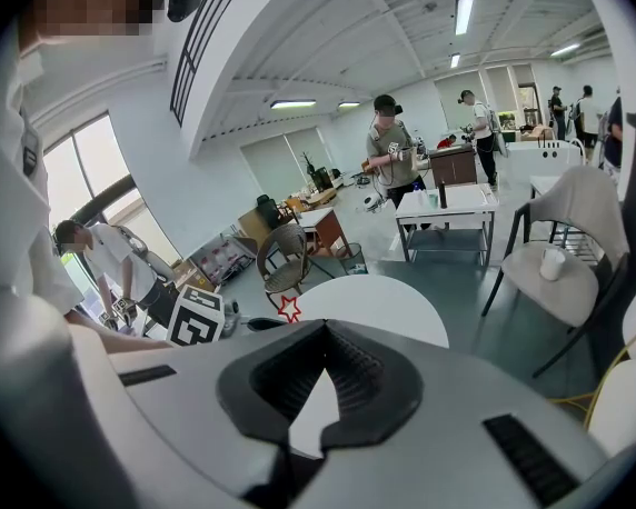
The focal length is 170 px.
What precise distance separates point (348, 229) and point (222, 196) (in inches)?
117.07

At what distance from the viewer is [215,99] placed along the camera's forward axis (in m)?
1.446

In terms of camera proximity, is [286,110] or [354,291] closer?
[354,291]

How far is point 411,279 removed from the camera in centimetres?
126.4

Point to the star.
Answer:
[289,309]

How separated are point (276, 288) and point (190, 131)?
3158 millimetres

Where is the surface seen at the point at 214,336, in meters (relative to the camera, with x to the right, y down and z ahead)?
(-0.128, 0.103, 0.185)

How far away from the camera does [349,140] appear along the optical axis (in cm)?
497.2

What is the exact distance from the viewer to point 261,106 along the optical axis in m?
2.681

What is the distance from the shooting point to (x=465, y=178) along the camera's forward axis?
214.7 cm

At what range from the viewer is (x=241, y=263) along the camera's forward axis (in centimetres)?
313.2

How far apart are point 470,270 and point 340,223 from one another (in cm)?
250.8

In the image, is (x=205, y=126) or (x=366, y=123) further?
(x=366, y=123)

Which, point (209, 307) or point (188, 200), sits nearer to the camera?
point (209, 307)

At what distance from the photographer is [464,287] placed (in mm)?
961

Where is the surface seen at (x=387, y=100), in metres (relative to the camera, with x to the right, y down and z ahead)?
(0.553, -1.246, 0.971)

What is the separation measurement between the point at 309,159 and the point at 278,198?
5.879ft

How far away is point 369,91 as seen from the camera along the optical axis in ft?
12.109
